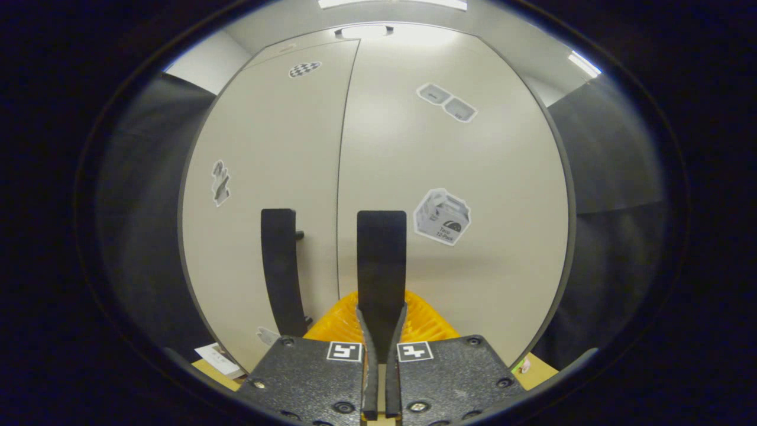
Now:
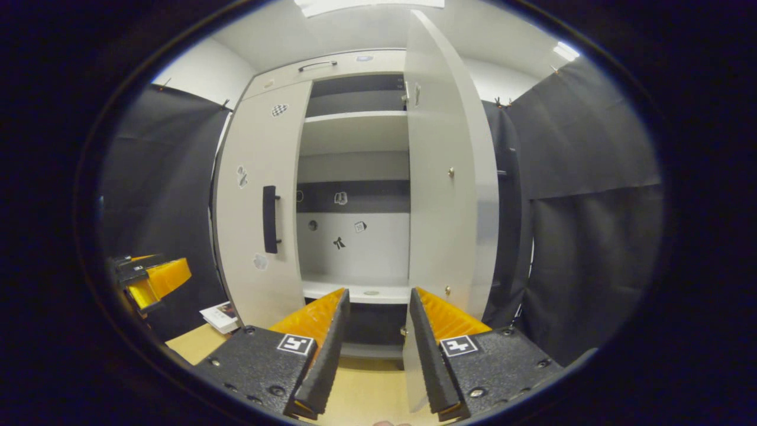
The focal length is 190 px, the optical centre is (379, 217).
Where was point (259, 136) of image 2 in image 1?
[259, 107]
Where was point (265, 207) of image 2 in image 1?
[267, 264]
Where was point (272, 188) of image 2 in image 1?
[284, 217]
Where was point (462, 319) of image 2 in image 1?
on the gripper
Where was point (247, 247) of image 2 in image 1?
[241, 315]
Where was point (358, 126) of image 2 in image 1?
hidden
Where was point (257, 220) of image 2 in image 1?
[252, 275]
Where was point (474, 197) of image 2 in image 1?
moved
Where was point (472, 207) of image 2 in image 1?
moved
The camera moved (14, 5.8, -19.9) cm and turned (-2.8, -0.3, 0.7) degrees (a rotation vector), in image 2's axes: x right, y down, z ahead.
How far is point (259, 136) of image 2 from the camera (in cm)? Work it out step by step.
In image 1: (259, 107)
Lens distortion: too large to triangulate
Depth ≈ 35.9 cm
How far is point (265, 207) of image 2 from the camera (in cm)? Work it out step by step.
In image 1: (267, 264)
Lens distortion: too large to triangulate
Depth ≈ 32.2 cm
